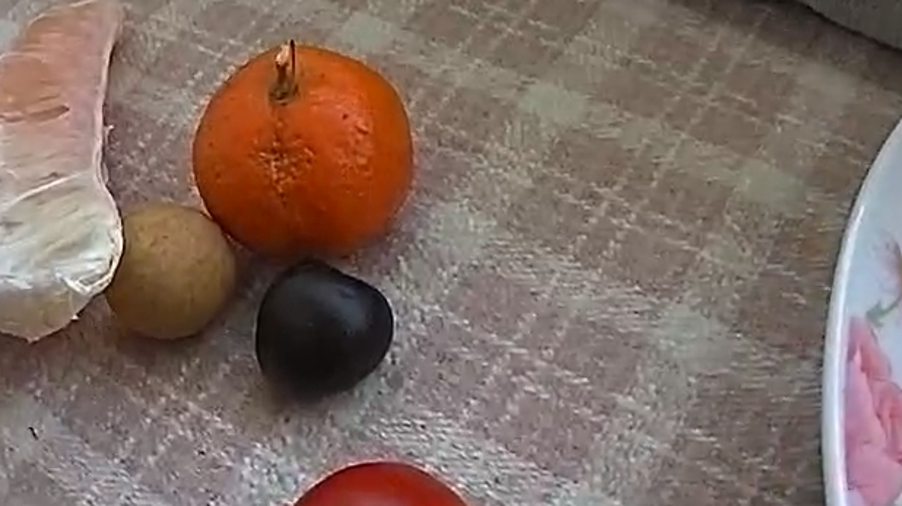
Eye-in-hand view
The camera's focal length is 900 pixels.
Question: If the image were displayed upside down on a monitor, which of the dark fruit seen at (327, 322) or the large orange seen at (304, 145) would a viewer see further down the screen?
Answer: the large orange

Question: From the camera's own point of view, is the large orange seen at (304, 145) toward its right or left?
Answer: left

Question: Moving the large orange seen at (304, 145) which way, right or left, would make it more off-centre in the picture?
Answer: left

